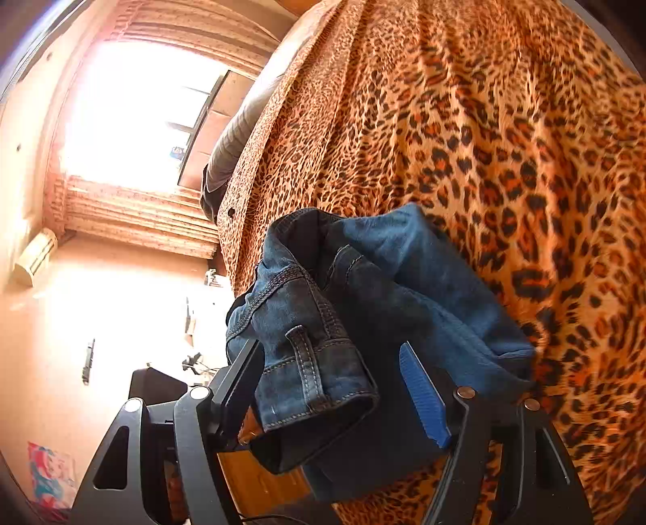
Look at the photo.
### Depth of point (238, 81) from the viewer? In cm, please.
About 204.0 cm.

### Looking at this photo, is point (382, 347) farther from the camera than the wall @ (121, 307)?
Nope.

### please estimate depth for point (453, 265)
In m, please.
About 0.141 m.

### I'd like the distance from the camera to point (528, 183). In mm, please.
About 114 mm.

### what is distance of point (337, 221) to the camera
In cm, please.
About 23.2 cm.

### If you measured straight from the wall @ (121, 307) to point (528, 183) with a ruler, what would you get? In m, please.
About 2.686 m.

